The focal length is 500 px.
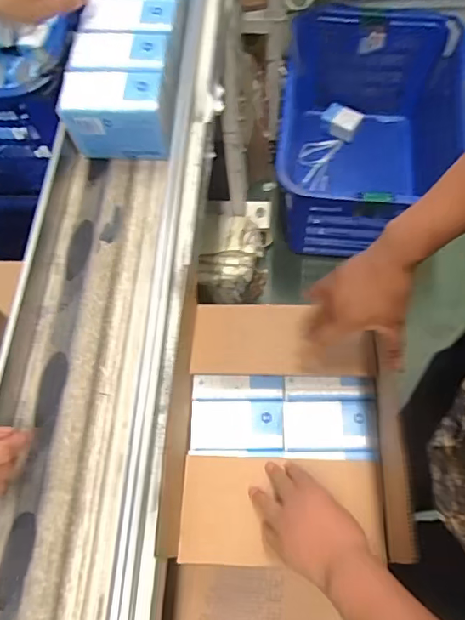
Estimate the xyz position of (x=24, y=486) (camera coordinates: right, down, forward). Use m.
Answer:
(-0.215, 0.185, 0.515)

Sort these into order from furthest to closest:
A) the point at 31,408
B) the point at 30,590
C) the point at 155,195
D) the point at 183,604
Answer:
the point at 183,604 → the point at 155,195 → the point at 31,408 → the point at 30,590

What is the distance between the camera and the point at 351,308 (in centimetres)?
54.2

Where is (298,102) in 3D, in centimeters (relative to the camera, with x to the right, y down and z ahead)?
(23.8, -72.3, 177.9)

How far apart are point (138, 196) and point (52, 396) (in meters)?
0.280

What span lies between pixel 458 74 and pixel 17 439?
72.01 inches

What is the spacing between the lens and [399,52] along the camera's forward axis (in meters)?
1.685

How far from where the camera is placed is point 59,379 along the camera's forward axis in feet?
1.852

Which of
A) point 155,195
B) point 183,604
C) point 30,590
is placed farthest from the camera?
point 183,604

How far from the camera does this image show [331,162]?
1782 mm

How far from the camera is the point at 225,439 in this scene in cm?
62.8

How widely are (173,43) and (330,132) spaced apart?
1.301 m

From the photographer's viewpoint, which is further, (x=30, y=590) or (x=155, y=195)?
(x=155, y=195)

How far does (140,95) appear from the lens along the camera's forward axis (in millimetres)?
618

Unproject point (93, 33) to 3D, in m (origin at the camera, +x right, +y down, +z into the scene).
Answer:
(-0.176, -0.351, 0.663)

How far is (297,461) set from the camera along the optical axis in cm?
60.4

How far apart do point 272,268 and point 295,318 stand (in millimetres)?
966

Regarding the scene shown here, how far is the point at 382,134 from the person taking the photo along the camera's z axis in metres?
1.857

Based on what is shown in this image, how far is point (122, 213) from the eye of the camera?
2.136 ft

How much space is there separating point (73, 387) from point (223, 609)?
0.481 m

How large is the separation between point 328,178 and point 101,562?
1.537m

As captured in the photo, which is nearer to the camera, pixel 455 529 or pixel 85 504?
pixel 455 529
